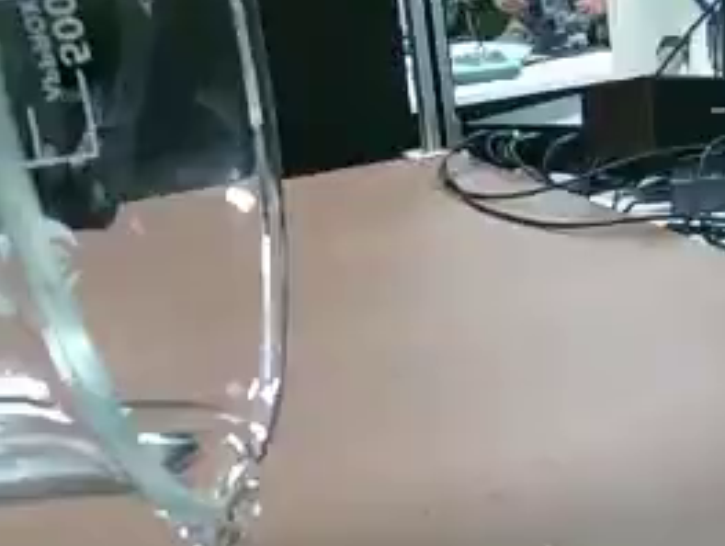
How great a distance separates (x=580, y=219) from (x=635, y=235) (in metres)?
0.081

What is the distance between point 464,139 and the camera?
1.377m

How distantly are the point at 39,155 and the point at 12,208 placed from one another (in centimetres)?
3.8

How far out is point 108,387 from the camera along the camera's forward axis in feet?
0.787

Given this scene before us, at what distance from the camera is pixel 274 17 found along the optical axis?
1.334 metres

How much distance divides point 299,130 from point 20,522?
2.990 ft

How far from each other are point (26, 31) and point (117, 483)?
11.1 centimetres

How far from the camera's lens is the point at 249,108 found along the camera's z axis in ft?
0.926

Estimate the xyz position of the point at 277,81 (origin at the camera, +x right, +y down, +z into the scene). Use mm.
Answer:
(-104, -232, 1351)

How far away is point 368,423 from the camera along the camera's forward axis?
57.2cm

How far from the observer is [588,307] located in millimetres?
711

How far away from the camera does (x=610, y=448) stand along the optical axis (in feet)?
1.642

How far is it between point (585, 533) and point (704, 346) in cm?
22.5

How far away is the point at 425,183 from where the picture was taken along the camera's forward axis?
122.4 centimetres

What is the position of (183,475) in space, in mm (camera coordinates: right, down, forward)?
(-43, 49, 252)

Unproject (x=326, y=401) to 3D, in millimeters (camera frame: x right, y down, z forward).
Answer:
(-20, 75, 612)

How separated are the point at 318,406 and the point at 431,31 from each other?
877 mm

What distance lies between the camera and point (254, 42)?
0.278 m
